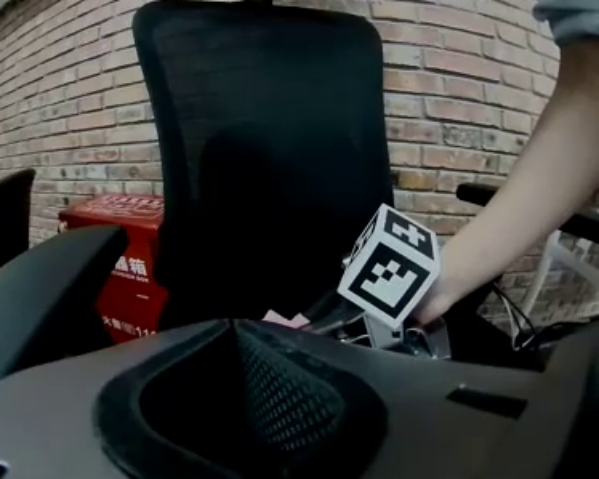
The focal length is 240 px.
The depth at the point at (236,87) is 37.0 centimetres.
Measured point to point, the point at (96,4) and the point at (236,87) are 69.0 centimetres apart.
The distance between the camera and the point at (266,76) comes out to 38.8 centimetres.
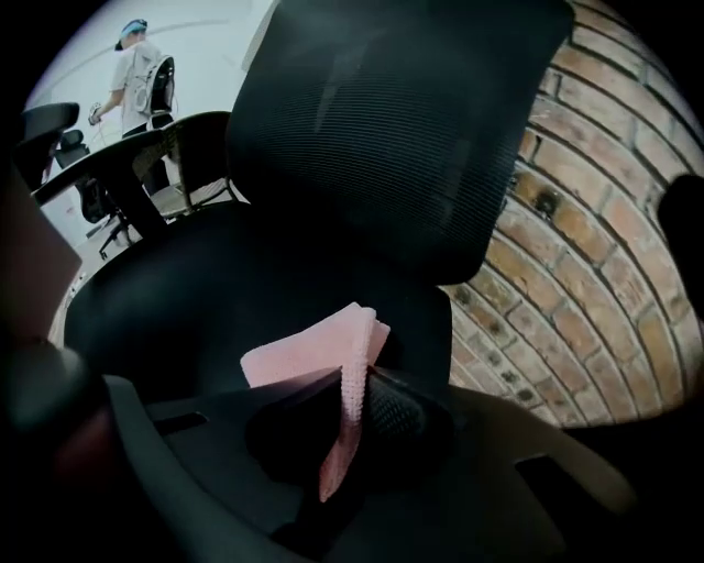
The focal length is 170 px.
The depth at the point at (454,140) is 11.7 centimetres.
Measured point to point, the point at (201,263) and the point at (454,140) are 35.3 centimetres apart.
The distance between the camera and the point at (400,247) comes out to 21.6 centimetres.
